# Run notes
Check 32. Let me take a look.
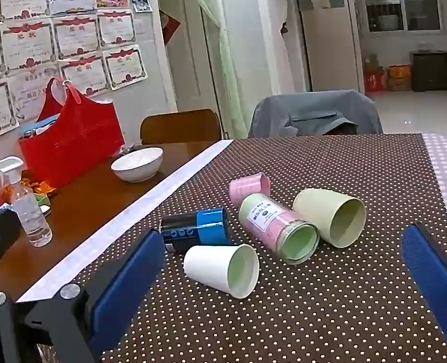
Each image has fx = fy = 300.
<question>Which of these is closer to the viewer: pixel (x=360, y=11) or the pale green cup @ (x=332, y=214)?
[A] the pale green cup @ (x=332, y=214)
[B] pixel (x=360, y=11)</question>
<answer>A</answer>
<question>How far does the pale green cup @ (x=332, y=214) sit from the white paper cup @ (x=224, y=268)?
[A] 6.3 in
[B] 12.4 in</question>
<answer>A</answer>
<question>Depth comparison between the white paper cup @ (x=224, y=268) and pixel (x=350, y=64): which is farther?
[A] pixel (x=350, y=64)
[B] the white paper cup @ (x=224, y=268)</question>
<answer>A</answer>
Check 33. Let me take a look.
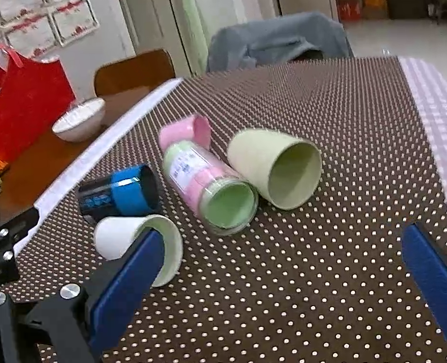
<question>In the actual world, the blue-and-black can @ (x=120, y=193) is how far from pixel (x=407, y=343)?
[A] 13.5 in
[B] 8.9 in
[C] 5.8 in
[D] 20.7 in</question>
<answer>A</answer>
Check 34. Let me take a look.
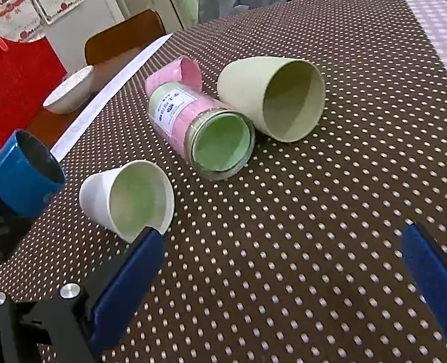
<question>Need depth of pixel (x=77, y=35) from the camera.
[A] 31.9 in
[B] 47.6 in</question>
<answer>B</answer>
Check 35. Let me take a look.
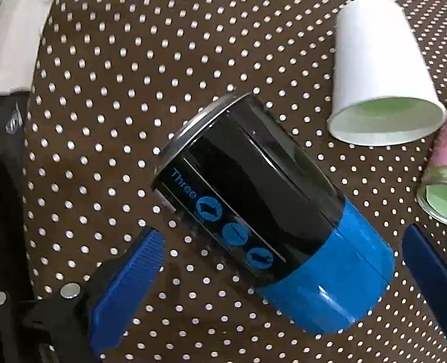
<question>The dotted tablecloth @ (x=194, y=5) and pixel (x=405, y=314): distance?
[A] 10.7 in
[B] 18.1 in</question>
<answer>A</answer>
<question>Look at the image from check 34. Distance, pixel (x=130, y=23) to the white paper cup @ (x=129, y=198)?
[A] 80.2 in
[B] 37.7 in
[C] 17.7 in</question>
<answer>B</answer>
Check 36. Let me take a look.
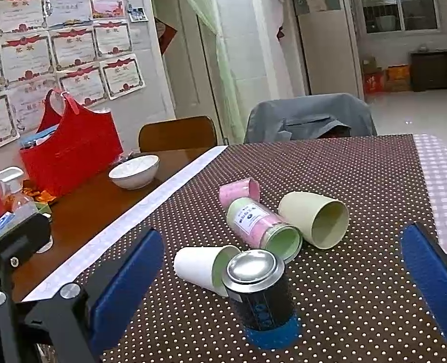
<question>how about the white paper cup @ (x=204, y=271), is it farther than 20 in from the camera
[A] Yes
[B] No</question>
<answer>B</answer>
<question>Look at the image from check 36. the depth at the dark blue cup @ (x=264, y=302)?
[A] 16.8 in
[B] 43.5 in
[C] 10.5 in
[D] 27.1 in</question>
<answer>C</answer>
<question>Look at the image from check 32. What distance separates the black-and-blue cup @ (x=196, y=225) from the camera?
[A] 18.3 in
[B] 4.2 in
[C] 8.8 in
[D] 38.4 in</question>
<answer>A</answer>
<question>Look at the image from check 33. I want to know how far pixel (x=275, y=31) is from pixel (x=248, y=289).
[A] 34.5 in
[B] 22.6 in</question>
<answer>A</answer>
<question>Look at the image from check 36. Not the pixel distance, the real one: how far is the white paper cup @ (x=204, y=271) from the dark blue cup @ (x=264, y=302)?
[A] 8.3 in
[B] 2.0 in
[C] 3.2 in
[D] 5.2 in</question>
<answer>D</answer>
